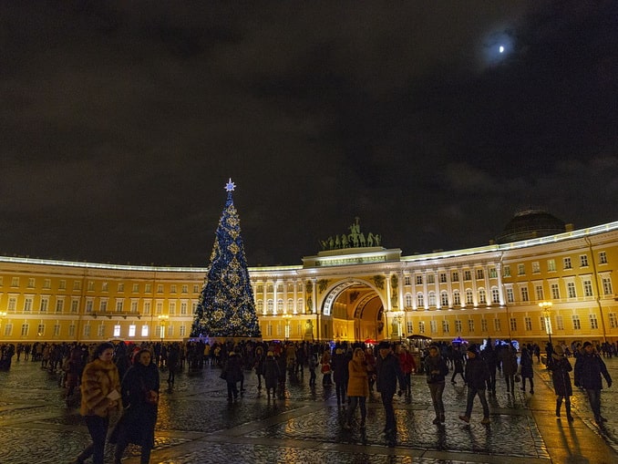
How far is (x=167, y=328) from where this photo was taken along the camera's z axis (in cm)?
7100

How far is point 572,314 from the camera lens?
5172 centimetres

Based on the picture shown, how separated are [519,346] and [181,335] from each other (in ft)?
152

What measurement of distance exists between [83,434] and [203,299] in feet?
98.5

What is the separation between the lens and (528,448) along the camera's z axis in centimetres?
823

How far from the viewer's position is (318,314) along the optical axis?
7012 centimetres

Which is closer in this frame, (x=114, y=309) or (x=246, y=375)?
(x=246, y=375)

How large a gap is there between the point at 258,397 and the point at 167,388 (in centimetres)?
463

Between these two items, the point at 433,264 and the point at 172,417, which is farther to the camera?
the point at 433,264

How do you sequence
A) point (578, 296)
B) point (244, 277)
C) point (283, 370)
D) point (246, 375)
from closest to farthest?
1. point (283, 370)
2. point (246, 375)
3. point (244, 277)
4. point (578, 296)

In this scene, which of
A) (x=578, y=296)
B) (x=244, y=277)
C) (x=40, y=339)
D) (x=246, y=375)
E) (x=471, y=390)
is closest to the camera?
(x=471, y=390)

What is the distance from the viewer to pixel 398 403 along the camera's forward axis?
46.0ft

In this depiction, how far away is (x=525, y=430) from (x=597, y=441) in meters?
1.38

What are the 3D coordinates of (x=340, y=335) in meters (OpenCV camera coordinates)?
(5.10, 16.85, 77.50)

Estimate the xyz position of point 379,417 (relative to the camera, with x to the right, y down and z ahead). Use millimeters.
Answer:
(1676, 4412, 11344)

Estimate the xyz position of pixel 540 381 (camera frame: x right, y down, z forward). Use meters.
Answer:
(10.25, 6.61, 21.12)

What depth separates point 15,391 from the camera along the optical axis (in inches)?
656

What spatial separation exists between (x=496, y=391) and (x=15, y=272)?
62.2 meters

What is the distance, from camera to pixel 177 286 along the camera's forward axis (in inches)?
2872

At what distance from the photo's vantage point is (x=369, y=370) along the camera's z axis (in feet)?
36.9

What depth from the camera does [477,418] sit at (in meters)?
11.3

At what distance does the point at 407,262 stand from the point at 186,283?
3348 cm
